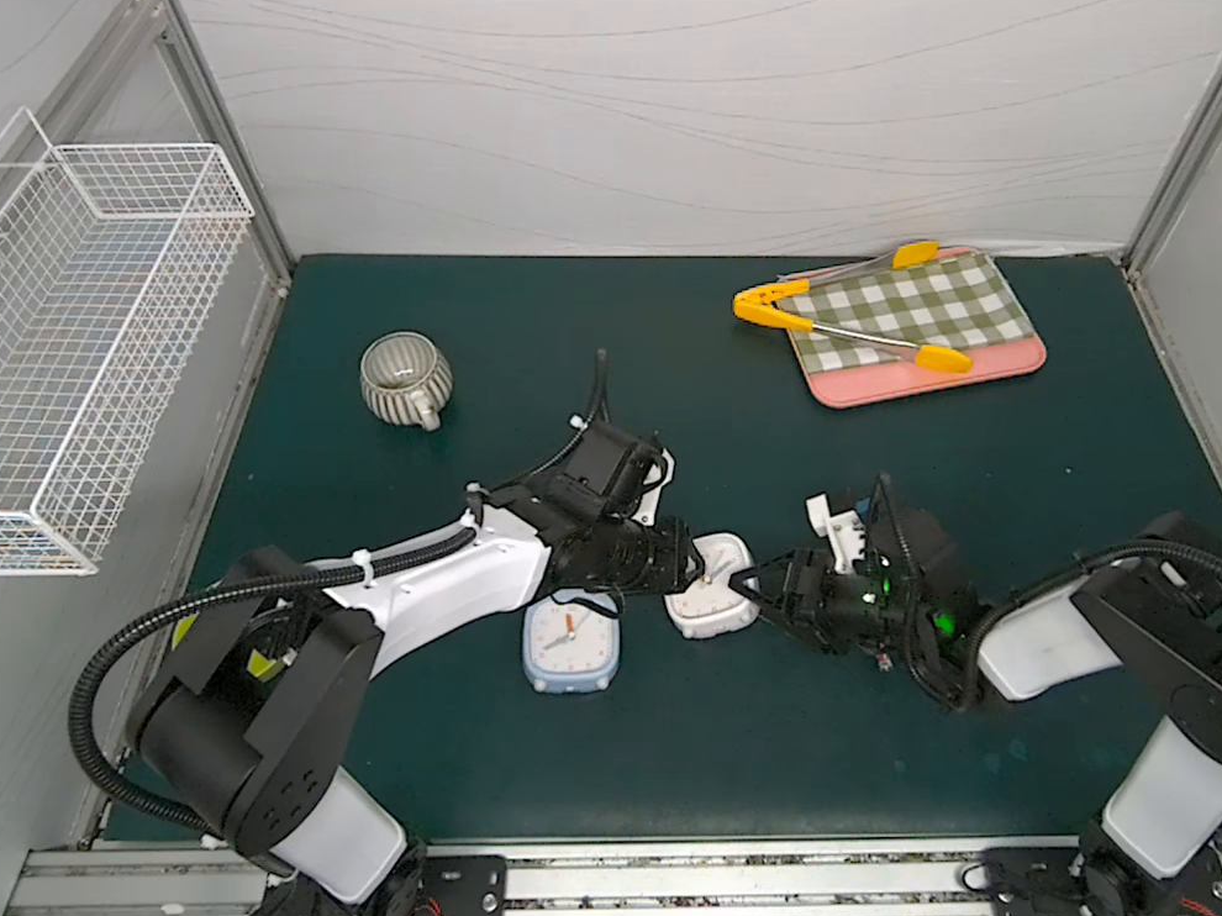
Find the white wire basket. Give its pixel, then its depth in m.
(4, 394), 0.696 m
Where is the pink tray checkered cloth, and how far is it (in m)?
(878, 331), 1.154 m
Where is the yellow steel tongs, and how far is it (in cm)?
(754, 304), 115.1 cm
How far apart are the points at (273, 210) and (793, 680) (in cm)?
87.5
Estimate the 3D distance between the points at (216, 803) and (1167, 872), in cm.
61.1
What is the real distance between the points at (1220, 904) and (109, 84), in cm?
121.6
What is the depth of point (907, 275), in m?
1.219
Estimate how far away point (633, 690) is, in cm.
86.9
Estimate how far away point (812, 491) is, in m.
0.889
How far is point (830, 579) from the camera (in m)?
0.831
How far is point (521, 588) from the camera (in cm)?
62.4
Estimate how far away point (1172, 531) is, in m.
0.552
